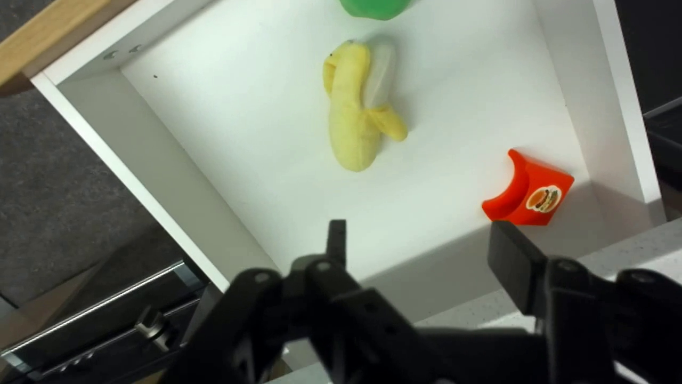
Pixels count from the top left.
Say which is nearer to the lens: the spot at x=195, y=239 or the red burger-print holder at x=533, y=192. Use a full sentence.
When the spot at x=195, y=239 and the red burger-print holder at x=533, y=192 are compared by distance to the camera, the closer is the spot at x=195, y=239.
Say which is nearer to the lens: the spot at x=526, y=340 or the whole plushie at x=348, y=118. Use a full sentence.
When the spot at x=526, y=340 and the whole plushie at x=348, y=118 are compared by distance to the camera, the closer is the spot at x=526, y=340.
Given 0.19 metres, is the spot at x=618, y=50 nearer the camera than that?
nope
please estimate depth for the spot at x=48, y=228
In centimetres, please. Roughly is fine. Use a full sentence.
The spot at x=48, y=228 is at a depth of 130 centimetres.
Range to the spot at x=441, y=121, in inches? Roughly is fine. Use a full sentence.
The spot at x=441, y=121 sits 16 inches from the camera.
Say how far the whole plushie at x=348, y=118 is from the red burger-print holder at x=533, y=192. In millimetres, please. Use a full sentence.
The distance of the whole plushie at x=348, y=118 from the red burger-print holder at x=533, y=192 is about 221 millimetres.
